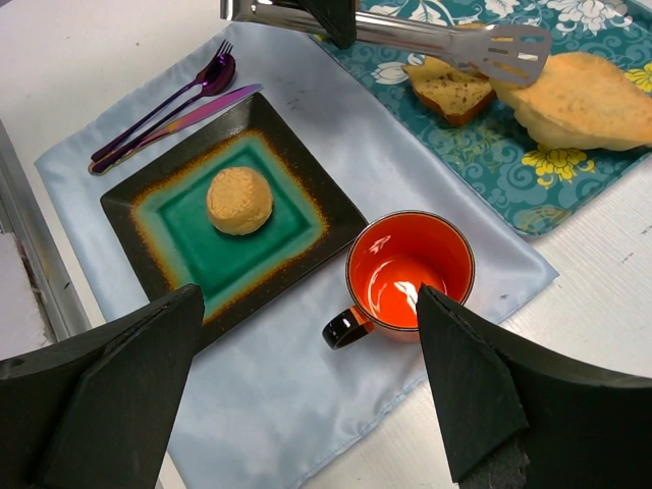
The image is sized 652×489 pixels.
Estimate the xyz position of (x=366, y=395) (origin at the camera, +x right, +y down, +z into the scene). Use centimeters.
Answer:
(3.3, 12.0, 33.0)

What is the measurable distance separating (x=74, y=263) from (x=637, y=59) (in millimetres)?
617

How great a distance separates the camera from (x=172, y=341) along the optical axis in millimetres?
117

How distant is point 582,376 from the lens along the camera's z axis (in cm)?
6.9

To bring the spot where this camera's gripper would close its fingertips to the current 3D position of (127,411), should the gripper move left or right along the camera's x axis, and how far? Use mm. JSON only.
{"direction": "left", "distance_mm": 39}

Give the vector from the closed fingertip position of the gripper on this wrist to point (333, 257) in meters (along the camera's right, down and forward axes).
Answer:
(0.013, -0.010, 0.225)

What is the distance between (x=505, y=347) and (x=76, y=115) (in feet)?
1.920

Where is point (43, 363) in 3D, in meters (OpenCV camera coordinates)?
(-0.052, 0.021, 0.073)

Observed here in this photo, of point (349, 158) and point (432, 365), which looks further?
point (349, 158)

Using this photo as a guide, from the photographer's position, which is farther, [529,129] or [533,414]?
[529,129]

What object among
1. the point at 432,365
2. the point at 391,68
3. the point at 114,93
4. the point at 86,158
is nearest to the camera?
the point at 432,365

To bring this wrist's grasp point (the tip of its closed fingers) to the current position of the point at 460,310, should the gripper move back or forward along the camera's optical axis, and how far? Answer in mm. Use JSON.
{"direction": "back", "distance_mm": 32}

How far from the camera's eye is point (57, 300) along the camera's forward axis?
1.386 feet

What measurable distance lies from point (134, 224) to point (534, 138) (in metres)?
0.401

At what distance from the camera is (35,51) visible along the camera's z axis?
567 millimetres

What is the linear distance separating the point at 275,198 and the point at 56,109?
1.149ft

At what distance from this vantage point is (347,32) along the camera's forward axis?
1.019 feet

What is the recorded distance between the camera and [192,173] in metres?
0.427

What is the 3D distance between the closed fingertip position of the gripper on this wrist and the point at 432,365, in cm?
5.0

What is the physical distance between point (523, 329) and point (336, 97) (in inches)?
11.72

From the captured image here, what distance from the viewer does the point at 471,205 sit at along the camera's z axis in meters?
0.363

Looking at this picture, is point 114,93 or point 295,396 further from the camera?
point 114,93

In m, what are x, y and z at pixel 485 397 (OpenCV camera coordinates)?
(0.037, 0.034, 0.091)

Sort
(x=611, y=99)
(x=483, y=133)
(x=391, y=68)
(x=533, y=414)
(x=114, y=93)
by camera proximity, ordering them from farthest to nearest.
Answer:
(x=114, y=93) → (x=391, y=68) → (x=483, y=133) → (x=611, y=99) → (x=533, y=414)

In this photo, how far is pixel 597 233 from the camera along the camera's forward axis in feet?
1.134

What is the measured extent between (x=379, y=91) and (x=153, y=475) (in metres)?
0.415

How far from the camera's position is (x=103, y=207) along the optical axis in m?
0.416
